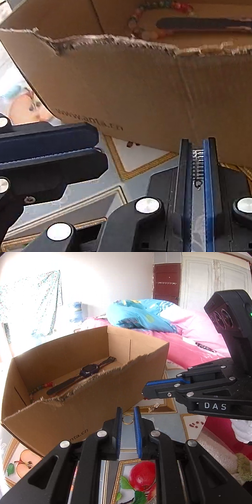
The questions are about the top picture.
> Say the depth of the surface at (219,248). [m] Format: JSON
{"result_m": 0.070}
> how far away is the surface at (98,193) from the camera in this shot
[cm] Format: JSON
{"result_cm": 22.8}
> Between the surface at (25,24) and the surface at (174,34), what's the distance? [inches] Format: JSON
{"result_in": 6.7}
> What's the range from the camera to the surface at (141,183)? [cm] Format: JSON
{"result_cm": 22.0}
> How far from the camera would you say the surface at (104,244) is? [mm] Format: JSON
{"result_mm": 71}
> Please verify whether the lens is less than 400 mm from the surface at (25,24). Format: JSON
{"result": true}
